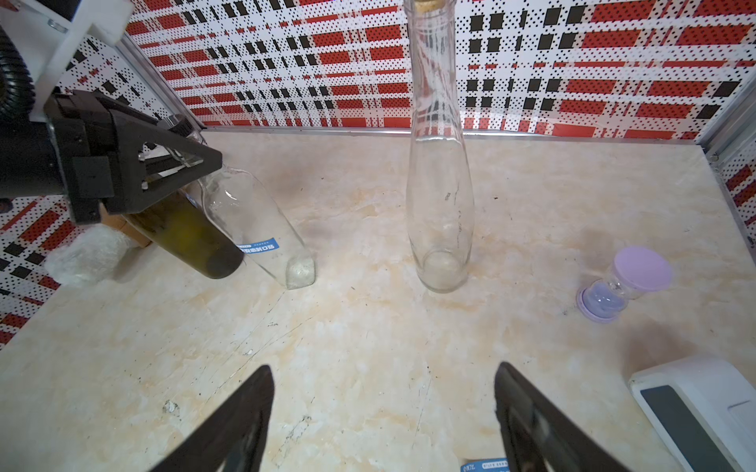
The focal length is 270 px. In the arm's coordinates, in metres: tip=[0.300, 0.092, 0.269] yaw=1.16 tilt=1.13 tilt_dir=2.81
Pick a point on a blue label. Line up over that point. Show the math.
Blue label: at (269, 244)
Spot straight below the gripper: (422, 431)
Error right in the picture ≈ -0.178 m
Error up in the picture ≈ 0.184 m
Picture right, in the arm's axes = (cos(yaw), sin(yaw)) = (cos(1.16), sin(1.16)) = (0.399, 0.917)
Picture up, in the arm's axes = (-sin(yaw), cos(yaw)) = (-0.917, 0.399)
Move = error right × picture right + error up × picture up = -0.178 × (0.399, 0.917) + 0.184 × (-0.917, 0.399) = (-0.240, -0.090) m
Target = tip + move = (0.300, 0.092) + (-0.240, -0.090) = (0.060, 0.002) m
Distance to move = √((-0.240)² + (-0.090)²) = 0.256 m
Already lined up (within 0.02 m)? 0.256 ≥ 0.02, so no
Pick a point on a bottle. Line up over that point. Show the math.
Bottle: at (439, 184)
Spot straight below the gripper: (422, 431)
Error right in the picture ≈ 0.040 m
Error up in the picture ≈ 0.155 m
Picture right, in the arm's axes = (cos(yaw), sin(yaw)) = (cos(1.16), sin(1.16)) = (0.399, 0.917)
Picture up, in the arm's axes = (-sin(yaw), cos(yaw)) = (-0.917, 0.399)
Move = error right × picture right + error up × picture up = 0.040 × (0.399, 0.917) + 0.155 × (-0.917, 0.399) = (-0.126, 0.099) m
Target = tip + move = (0.300, 0.092) + (-0.126, 0.099) = (0.174, 0.191) m
Distance to move = √((-0.126)² + 0.099²) = 0.160 m
Already lined up (within 0.02 m)? 0.160 ≥ 0.02, so no
